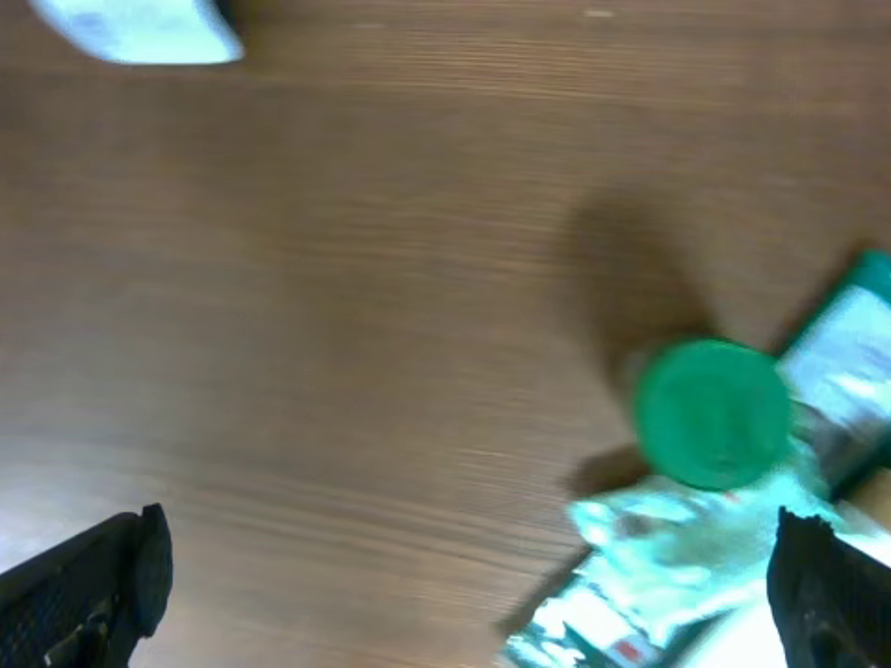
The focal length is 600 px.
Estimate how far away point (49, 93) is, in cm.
36.8
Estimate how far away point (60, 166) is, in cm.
37.1
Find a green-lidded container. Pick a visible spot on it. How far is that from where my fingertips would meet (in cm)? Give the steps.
Where the fingertips would meet: at (452, 554), depth ≈ 9.5 cm
Green-lidded container: at (711, 390), depth ≈ 25.3 cm
Ahead = object depth - fingertip depth = 25.3 - 9.5 = 15.8 cm
Right of the fingertips ≈ 10.9 cm
Down from the fingertips ≈ -1.1 cm
Straight-line distance = sqrt(ahead^2 + right^2 + down^2) = sqrt(15.8^2 + 10.9^2 + (-1.1)^2) = 19.2 cm
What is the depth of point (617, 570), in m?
0.318
